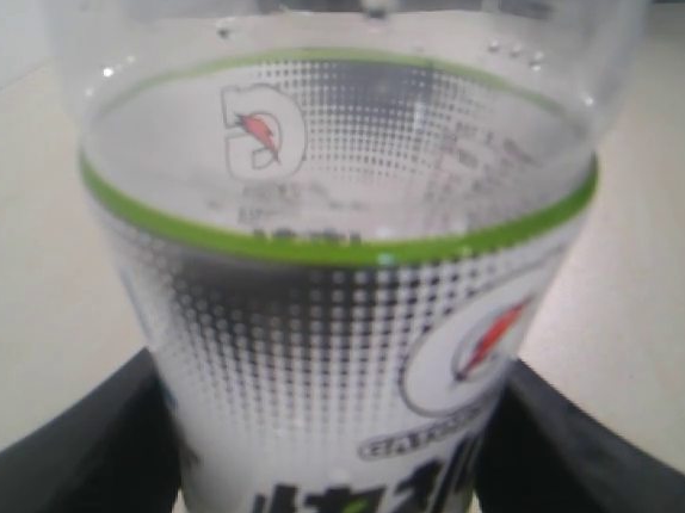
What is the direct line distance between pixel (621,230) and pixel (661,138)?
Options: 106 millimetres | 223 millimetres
106 millimetres
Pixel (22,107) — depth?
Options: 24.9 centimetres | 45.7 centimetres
45.7 centimetres
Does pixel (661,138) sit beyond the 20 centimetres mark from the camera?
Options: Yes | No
Yes
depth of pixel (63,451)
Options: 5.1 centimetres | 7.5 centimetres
7.5 centimetres
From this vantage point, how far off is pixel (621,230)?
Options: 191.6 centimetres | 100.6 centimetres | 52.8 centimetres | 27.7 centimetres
27.7 centimetres
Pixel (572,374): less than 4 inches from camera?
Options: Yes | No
No
